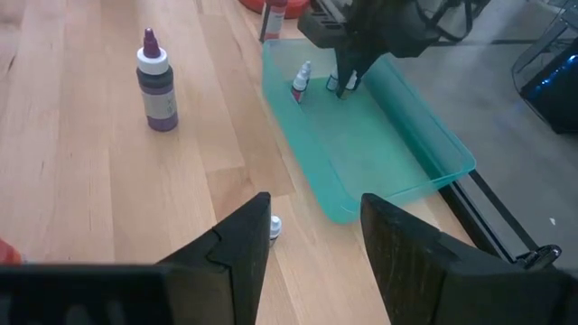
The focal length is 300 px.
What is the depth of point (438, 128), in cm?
37.7
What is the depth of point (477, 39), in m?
2.730
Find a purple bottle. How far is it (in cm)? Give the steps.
Position in the image: (153, 70)
Edge pixels: (139, 83), (172, 76)
Size in pixels = √((172 - 139)² + (83 - 76)²) = 34 px
Real size ≈ 3.4 cm
Distance from the camera = focal length × real size / size in pixels = 300 × 3.4 / 34 = 30.0 cm
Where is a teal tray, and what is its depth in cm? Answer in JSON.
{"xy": [372, 143], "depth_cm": 41.6}
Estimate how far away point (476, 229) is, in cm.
35.7
